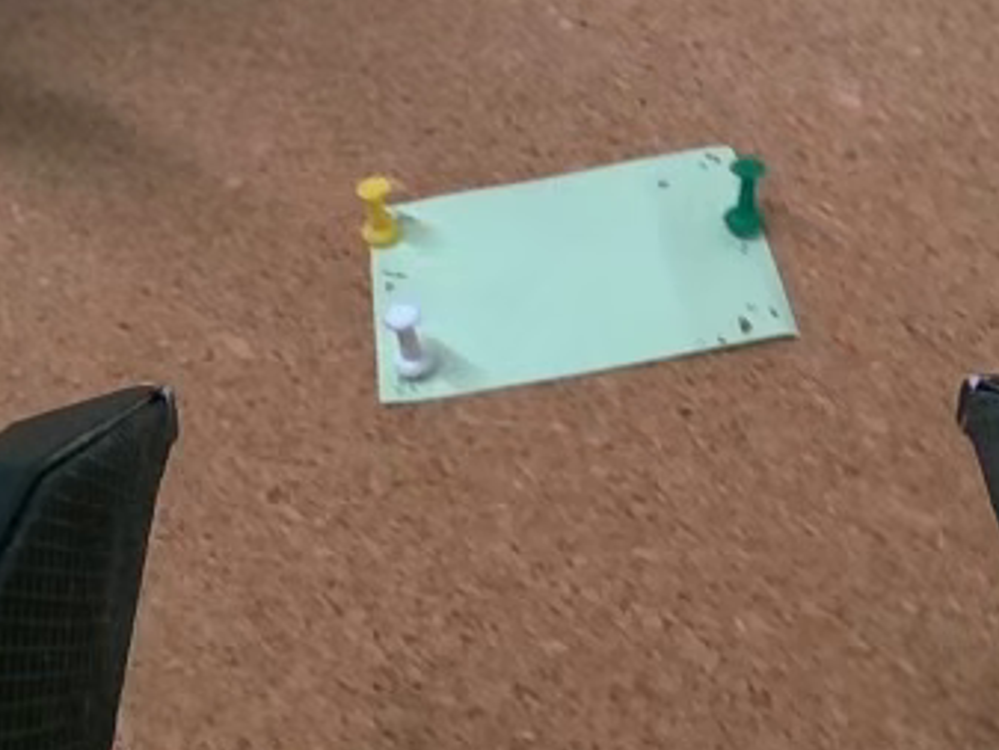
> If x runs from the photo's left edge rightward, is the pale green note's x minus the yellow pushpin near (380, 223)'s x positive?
Yes
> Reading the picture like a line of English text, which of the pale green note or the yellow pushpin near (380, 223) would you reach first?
The yellow pushpin
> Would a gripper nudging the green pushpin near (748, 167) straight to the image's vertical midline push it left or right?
Left
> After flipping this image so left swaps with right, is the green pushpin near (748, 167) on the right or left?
Left
